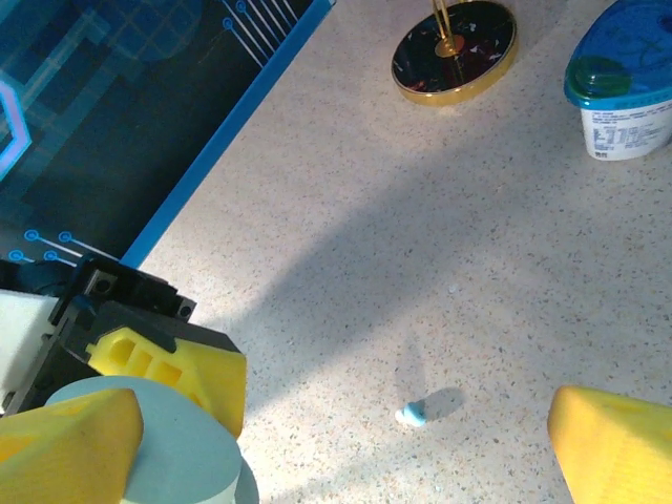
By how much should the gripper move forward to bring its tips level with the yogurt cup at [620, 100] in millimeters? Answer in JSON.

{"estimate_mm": 251}

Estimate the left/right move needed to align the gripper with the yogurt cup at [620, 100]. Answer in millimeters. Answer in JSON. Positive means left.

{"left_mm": -205}

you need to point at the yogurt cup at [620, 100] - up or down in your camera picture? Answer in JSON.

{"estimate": "up"}

